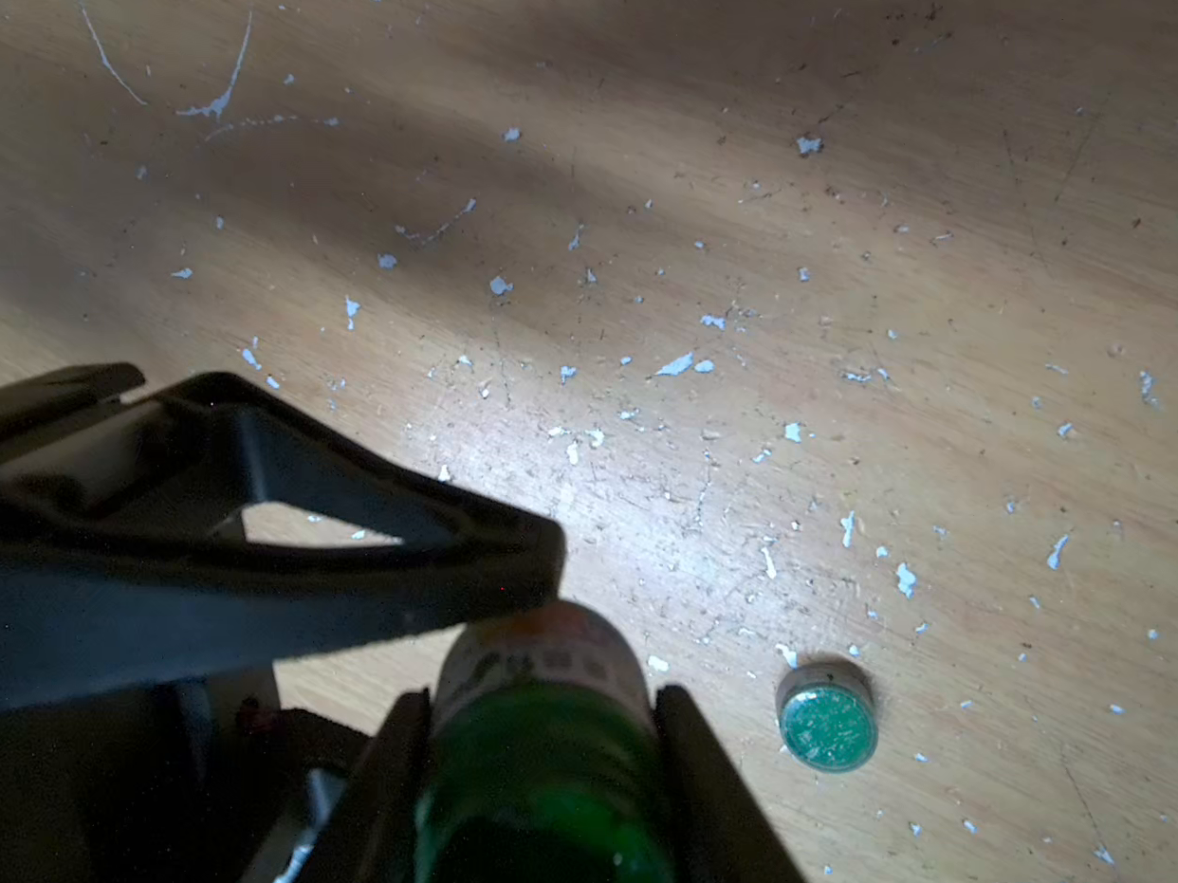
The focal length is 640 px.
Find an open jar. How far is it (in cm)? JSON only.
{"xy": [541, 791], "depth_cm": 7.0}
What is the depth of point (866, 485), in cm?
22.1
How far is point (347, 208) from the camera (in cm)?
26.2
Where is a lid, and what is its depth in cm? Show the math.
Location: (825, 723)
Edge pixels: (778, 719), (876, 713)
Apparent size = √((876 − 778)² + (719 − 713)²) = 98 px
True size ≈ 3.3 cm
Distance from the camera = focal length × true size / apparent size = 640 × 3.3 / 98 = 21.6 cm
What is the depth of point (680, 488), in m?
0.241
